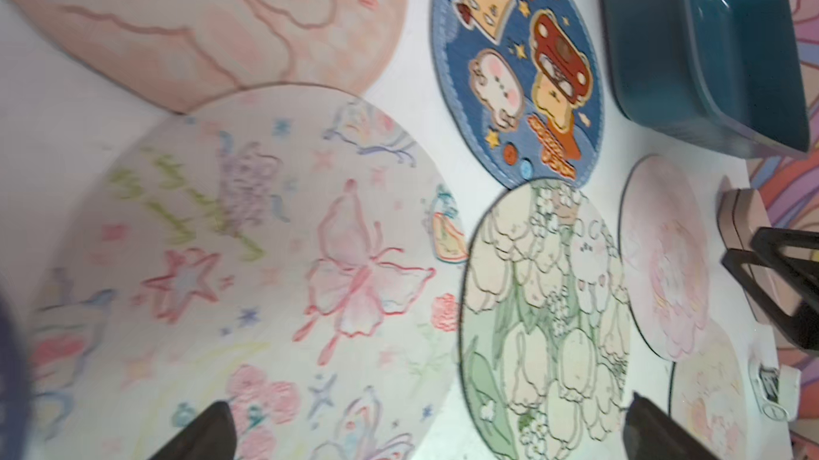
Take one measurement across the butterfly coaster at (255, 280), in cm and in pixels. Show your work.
Physical span ≈ 17.2 cm
Edge pixels: (64, 243), (449, 387)
Apparent span = √((449 − 64)² + (387 − 243)²) = 411 px
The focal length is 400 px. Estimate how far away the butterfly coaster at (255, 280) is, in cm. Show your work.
Depth = focal length × physical span ÷ apparent span = 400 × 17.2 ÷ 411 = 16.7 cm
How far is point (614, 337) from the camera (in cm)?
30.8
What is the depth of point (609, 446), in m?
0.284
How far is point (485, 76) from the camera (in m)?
0.255
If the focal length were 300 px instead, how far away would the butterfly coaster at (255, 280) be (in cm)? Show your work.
Depth = focal length × physical span ÷ apparent span = 300 × 17.2 ÷ 411 = 12.6 cm
